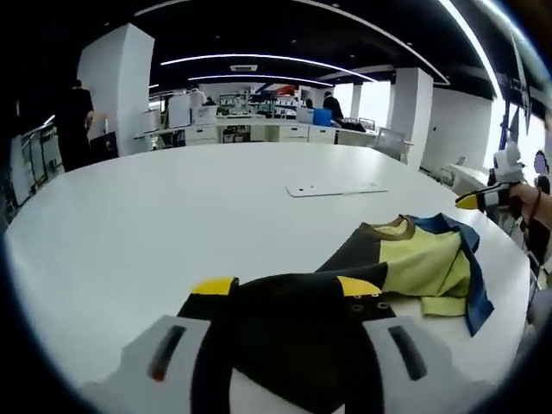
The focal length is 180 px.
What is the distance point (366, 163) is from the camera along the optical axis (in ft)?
2.367

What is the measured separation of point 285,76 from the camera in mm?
5604

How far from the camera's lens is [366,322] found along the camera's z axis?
0.062 metres

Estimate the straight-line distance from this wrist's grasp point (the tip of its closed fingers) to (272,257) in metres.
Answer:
0.116

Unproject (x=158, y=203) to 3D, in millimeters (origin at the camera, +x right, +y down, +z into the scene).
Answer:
(-278, -1, 334)

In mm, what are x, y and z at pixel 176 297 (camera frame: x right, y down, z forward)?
(-123, 108, 161)

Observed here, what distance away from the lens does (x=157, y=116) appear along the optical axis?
163.7cm

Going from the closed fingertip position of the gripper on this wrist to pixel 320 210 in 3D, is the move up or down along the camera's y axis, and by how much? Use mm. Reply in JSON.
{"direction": "up", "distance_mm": 38}

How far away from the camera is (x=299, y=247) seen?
257mm

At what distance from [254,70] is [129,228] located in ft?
21.825

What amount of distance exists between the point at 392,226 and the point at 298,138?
216.1 cm

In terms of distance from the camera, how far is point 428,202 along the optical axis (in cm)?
43.4

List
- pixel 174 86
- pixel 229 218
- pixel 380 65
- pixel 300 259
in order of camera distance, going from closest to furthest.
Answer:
pixel 300 259 < pixel 229 218 < pixel 380 65 < pixel 174 86

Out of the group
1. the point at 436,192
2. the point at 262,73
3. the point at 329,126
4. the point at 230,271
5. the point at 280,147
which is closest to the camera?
the point at 230,271

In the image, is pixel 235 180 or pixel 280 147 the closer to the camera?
pixel 235 180

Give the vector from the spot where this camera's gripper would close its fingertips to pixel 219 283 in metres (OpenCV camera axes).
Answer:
(-0.037, -0.002, -0.026)

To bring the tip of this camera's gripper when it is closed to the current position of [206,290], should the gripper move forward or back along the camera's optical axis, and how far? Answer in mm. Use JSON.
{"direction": "back", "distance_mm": 35}

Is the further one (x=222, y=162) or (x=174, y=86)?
(x=174, y=86)

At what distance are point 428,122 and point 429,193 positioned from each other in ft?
14.852

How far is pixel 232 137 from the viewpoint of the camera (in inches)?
170.11

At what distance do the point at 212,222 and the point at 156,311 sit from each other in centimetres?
18.2

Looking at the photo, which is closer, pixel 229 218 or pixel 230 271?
pixel 230 271

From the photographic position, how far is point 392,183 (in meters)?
0.535

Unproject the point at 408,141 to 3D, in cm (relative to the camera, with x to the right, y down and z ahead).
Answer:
(291.2, -146.6, 337.2)

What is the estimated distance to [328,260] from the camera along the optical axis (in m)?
0.237

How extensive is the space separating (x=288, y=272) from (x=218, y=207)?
0.643 feet

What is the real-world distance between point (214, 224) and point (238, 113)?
5498mm
